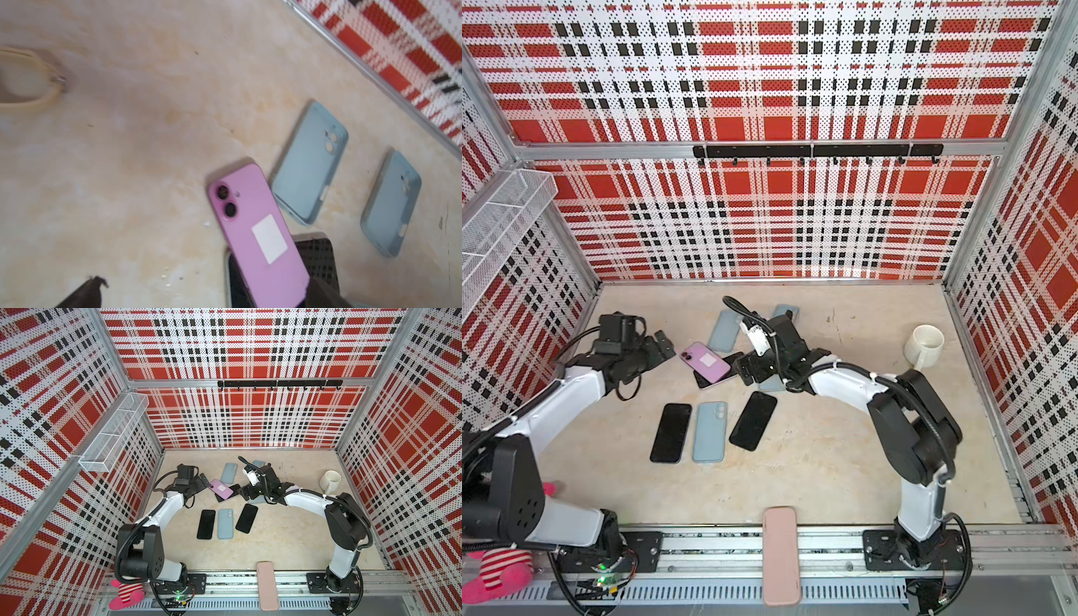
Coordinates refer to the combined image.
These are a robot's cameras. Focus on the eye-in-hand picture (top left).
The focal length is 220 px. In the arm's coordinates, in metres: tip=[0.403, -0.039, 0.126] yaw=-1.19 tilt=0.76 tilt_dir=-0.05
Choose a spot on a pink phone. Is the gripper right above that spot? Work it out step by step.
Pink phone: at (257, 245)
Going straight down, the gripper lands at: (155, 254)
Error right in the picture ≈ 0.103 m
Error up in the picture ≈ 0.004 m
Picture right, in the arm's axes = (cos(yaw), sin(yaw)) = (cos(-1.19), sin(-1.19)) = (0.372, -0.928)
Picture up, in the arm's axes = (-sin(yaw), cos(yaw)) = (0.928, 0.372)
Move = error right × picture right + error up × picture up = 0.103 × (0.372, -0.928) + 0.004 × (0.928, 0.372) = (0.042, -0.094) m
Target = tip + move = (0.403, -0.039) + (0.042, -0.094) = (0.445, -0.133) m
Distance to move = √(0.042² + (-0.094)²) = 0.103 m
Lined up (within 0.02 m)? 0.103 ≥ 0.02, so no
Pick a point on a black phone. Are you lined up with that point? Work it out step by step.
Black phone: at (321, 255)
Going straight down, the gripper lands at: (155, 254)
Error right in the picture ≈ 0.195 m
Error up in the picture ≈ -0.012 m
Picture right, in the arm's axes = (cos(yaw), sin(yaw)) = (cos(-1.19), sin(-1.19)) = (0.372, -0.928)
Picture up, in the arm's axes = (-sin(yaw), cos(yaw)) = (0.928, 0.372)
Move = error right × picture right + error up × picture up = 0.195 × (0.372, -0.928) + (-0.012) × (0.928, 0.372) = (0.061, -0.185) m
Target = tip + move = (0.403, -0.039) + (0.061, -0.185) = (0.464, -0.224) m
Distance to move = √(0.061² + (-0.185)²) = 0.195 m
Lined up (within 0.02 m)? 0.195 ≥ 0.02, so no
